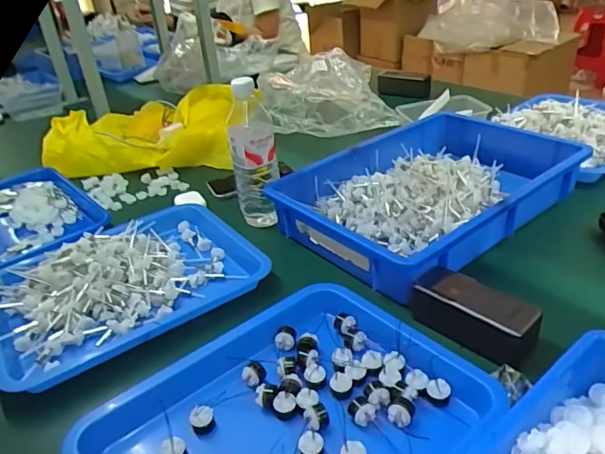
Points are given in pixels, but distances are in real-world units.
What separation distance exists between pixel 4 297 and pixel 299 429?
0.442 m

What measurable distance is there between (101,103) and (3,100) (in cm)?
60.2

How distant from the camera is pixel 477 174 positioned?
0.807 meters

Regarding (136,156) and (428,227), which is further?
(136,156)

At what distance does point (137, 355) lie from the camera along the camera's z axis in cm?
60.2

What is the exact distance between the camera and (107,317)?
0.625 metres

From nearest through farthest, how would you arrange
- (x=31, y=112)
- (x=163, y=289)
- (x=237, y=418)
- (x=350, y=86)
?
(x=237, y=418)
(x=163, y=289)
(x=350, y=86)
(x=31, y=112)

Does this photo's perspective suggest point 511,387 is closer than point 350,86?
Yes

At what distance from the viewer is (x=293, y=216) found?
0.737 meters

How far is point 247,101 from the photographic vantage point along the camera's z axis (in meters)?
0.745

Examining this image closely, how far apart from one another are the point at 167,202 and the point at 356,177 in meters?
0.355

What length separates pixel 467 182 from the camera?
30.60 inches

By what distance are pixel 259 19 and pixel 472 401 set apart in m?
1.915

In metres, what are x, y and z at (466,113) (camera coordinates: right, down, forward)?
(0.319, -0.221, 0.983)

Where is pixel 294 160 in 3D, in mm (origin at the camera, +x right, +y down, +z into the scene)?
(-16, -138, 1047)

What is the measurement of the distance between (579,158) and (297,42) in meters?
1.648

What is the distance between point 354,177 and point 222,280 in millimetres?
297

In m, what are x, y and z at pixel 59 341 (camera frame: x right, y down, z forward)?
(-0.288, 0.136, 0.599)

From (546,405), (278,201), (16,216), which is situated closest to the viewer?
(546,405)

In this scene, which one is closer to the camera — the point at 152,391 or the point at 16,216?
the point at 152,391

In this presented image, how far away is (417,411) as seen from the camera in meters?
0.466

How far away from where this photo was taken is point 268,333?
0.568 metres

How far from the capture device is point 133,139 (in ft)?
3.744
